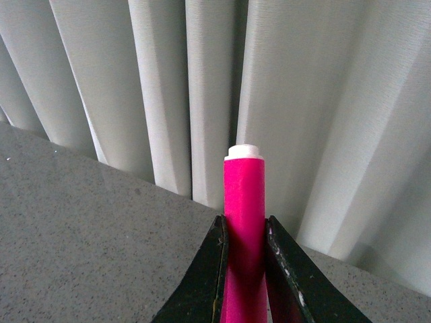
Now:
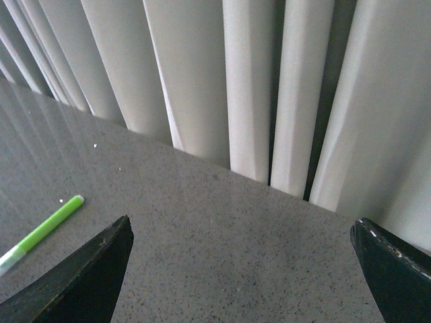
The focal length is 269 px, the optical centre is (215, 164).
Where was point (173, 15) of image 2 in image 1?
[85, 28]
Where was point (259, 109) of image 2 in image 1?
[173, 124]
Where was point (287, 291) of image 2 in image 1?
hidden
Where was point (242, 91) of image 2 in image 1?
[155, 106]
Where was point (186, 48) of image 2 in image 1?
[102, 61]
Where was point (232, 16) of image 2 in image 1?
[138, 33]
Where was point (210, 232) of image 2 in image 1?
[125, 248]
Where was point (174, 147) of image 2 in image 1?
[99, 160]
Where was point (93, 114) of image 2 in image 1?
[12, 125]
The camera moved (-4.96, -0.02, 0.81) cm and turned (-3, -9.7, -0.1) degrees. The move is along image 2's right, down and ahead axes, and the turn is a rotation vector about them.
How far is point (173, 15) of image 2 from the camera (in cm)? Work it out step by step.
Match in image 1: (85, 28)
Lens distortion: small
Without the rotation = (85, 28) rotated by (3, 9.7, 0.1) degrees = (135, 19)
Disparity in x = 135 - 173 = -38 px
Pixels from centre = 135 - 215 = -80 px
Depth = (focal length * move right - pixels from centre * move ahead) / disparity = (269 * (-4.96) - (-80) * 0.81) / (-38) = (-1334.24 - (-64.8)) / (-38) = -1269.44 / (-38) = 33.4 cm
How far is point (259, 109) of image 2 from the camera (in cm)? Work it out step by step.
Match in image 1: (173, 124)
Lens distortion: small
Without the rotation = (173, 124) rotated by (3, 9.7, 0.1) degrees = (219, 110)
Disparity in x = 219 - 259 = -40 px
Pixels from centre = 219 - 215 = 4 px
Depth = (focal length * move right - pixels from centre * move ahead) / disparity = (269 * (-4.96) - 4 * 0.81) / (-40) = (-1334.24 - 3.24) / (-40) = -1337.48 / (-40) = 33.4 cm
